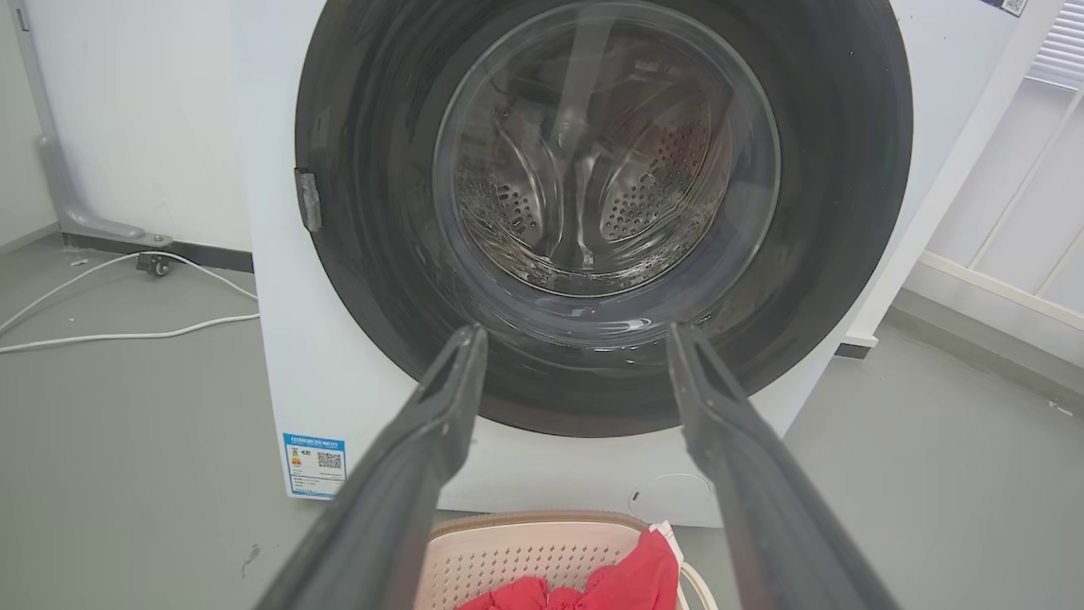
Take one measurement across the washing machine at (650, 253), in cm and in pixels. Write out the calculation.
Actual size ~ 56.3 cm
Opposite edges: (254, 253), (883, 253)
Size in pixels = 883 - 254 = 629 px
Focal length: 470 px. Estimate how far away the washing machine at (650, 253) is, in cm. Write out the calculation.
Depth = focal length * actual size / size in pixels = 470 * 56.3 / 629 = 42.1 cm
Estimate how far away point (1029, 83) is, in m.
1.393
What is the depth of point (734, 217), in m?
0.471
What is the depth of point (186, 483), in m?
0.608
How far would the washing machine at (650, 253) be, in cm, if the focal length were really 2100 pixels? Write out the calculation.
Depth = focal length * actual size / size in pixels = 2100 * 56.3 / 629 = 188.0 cm
